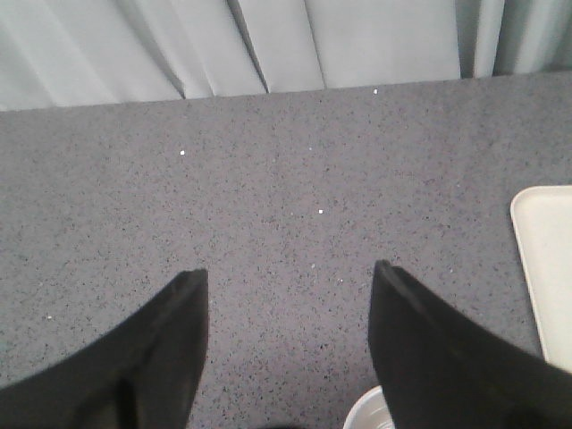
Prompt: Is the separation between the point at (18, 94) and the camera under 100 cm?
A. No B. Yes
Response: B

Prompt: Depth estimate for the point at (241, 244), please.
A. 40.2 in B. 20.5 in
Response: B

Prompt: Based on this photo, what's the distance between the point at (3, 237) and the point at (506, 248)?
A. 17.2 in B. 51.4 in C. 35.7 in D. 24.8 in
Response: D

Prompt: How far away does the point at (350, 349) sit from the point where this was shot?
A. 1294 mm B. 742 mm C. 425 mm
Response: C

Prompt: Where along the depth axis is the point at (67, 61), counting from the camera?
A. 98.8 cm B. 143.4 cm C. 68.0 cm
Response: C

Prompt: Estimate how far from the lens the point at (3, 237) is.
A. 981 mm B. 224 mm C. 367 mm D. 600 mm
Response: D

